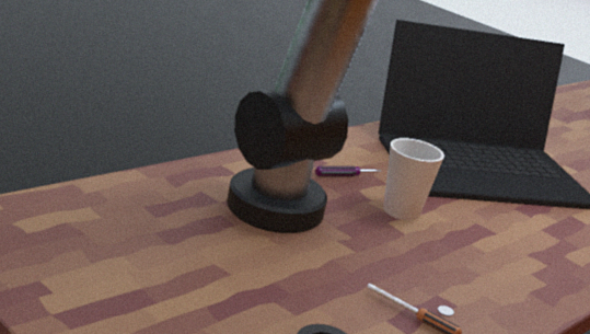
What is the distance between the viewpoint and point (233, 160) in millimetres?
1261

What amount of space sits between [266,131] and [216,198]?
146 millimetres

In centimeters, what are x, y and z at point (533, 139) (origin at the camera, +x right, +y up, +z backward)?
(43.1, 4.9, -151.2)

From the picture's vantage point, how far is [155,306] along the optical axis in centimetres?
89.1

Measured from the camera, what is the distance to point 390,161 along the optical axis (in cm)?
116.7

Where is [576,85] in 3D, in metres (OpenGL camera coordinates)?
(0.686, 0.197, -2.033)

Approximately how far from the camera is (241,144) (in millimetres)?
1083

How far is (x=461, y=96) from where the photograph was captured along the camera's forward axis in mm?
1461

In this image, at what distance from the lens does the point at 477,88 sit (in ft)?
4.803

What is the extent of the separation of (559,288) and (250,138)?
44.2 cm

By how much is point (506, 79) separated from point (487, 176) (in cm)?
21.6

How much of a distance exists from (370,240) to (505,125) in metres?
0.502

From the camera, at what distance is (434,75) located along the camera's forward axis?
1.440 meters

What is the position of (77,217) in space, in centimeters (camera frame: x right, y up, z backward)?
(-26.0, -6.0, -102.7)

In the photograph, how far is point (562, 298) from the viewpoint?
3.473ft

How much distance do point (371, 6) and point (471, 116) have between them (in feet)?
1.846

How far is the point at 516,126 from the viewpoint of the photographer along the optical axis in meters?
1.498
